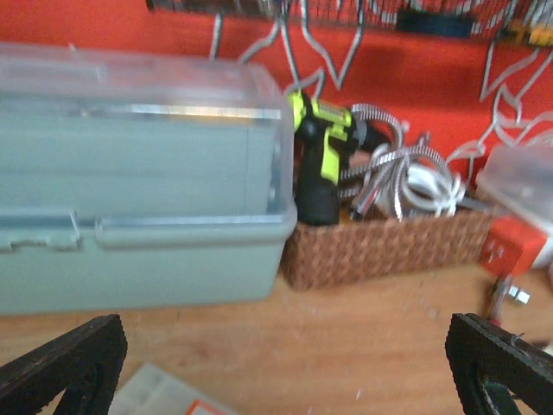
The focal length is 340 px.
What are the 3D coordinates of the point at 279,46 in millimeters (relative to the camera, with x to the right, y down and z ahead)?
(-4, -222, 451)

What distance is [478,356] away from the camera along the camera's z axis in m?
0.079

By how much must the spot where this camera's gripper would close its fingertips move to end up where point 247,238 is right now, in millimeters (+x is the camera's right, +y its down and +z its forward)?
(-31, -10, 202)

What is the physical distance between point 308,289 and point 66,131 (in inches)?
10.99

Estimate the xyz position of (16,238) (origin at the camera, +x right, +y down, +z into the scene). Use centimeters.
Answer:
(-20.7, 2.1, 26.0)

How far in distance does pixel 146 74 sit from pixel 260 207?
158 mm

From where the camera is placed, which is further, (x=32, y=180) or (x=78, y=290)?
(x=78, y=290)

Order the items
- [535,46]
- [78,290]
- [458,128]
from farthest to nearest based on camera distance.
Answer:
1. [458,128]
2. [535,46]
3. [78,290]

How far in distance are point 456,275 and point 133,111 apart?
418 mm

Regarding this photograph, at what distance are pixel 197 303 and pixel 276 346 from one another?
0.092 metres

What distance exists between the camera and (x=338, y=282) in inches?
15.33

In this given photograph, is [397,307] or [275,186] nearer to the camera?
[275,186]

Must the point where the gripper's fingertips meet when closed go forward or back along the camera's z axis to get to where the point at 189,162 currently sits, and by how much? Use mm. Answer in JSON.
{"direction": "forward", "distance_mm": 172}

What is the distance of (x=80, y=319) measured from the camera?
326 millimetres

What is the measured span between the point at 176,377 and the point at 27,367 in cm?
25.3

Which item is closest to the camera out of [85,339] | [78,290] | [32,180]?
[85,339]

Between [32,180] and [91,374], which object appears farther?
[32,180]

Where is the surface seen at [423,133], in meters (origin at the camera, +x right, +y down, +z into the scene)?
(0.190, -0.105, 0.452)

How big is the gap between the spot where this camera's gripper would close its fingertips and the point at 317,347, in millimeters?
253

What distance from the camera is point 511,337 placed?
7.3cm

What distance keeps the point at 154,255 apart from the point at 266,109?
157 mm

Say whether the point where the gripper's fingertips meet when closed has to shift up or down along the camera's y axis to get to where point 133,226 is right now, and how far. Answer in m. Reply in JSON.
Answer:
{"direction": "up", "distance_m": 0.021}

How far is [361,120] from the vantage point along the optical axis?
0.472 meters

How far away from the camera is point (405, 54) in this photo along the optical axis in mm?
479

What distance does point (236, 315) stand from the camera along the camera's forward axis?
35.0 centimetres

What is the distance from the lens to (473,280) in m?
0.432

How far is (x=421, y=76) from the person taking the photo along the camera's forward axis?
498 millimetres
